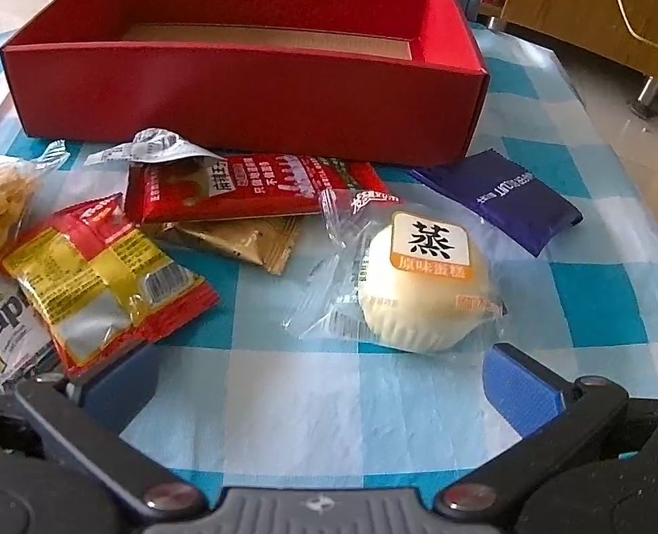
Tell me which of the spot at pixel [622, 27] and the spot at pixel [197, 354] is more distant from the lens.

The spot at pixel [622, 27].

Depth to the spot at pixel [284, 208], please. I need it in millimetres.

257 millimetres.

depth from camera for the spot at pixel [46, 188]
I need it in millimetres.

254 millimetres.

